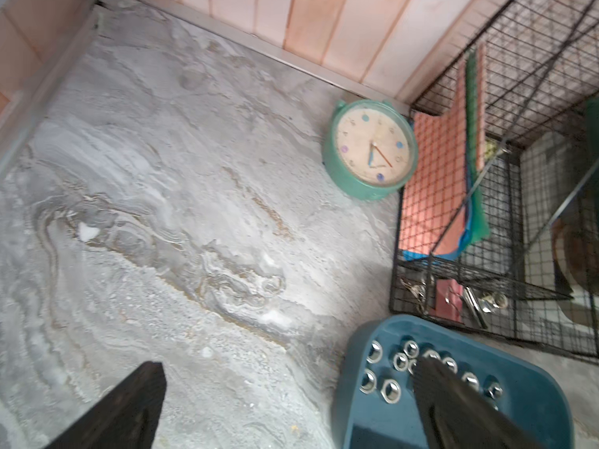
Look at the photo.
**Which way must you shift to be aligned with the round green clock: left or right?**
Right

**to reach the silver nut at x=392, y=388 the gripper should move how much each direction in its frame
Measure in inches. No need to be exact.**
Right 5 inches; down 8 inches; forward 5 inches

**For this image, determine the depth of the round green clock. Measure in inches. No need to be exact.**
14 inches

